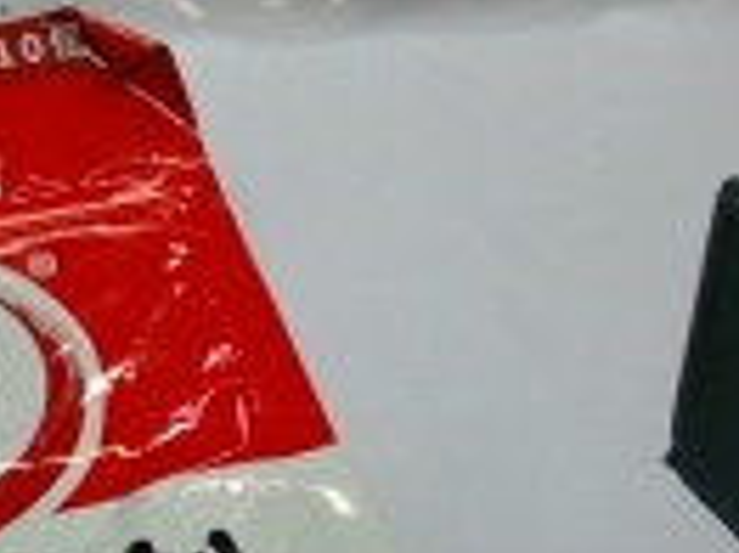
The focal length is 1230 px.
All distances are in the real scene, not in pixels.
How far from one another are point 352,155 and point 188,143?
2.08 inches

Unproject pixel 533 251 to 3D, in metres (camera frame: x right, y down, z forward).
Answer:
(0.033, -0.005, 0.270)

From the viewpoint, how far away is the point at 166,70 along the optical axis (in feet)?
0.772

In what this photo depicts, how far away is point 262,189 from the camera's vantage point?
0.871 feet

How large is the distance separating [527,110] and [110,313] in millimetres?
134

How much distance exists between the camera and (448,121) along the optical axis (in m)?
0.300

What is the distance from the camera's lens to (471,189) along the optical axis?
281 mm

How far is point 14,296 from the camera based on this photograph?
0.211 metres

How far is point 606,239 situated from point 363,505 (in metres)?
0.100

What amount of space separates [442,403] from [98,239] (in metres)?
0.070

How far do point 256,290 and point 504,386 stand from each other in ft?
0.164

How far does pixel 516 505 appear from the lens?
0.710 ft

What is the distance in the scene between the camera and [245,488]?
0.656ft

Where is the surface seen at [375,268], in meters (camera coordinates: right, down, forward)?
(0.000, -0.002, 0.255)

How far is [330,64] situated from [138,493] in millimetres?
146

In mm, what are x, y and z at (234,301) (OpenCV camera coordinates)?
(-25, 5, 225)

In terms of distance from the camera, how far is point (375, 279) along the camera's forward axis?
25.2cm

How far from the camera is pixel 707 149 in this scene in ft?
1.026
